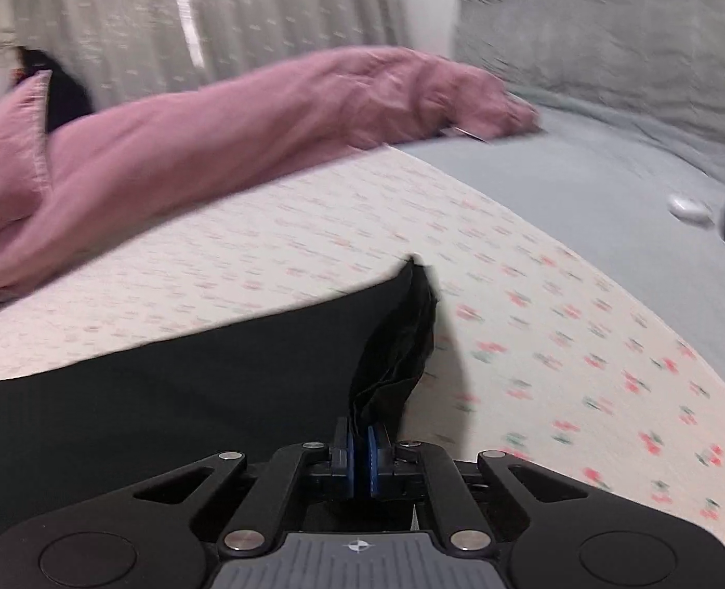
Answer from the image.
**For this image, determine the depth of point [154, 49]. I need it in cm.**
Approximately 176.0 centimetres

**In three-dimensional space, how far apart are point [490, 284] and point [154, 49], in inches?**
Approximately 99.0 inches

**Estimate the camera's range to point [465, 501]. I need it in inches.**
Approximately 2.5 inches

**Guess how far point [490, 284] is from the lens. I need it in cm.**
Approximately 31.8 centimetres

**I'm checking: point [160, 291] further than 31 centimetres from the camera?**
Yes

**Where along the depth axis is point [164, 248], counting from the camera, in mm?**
Approximately 543 millimetres

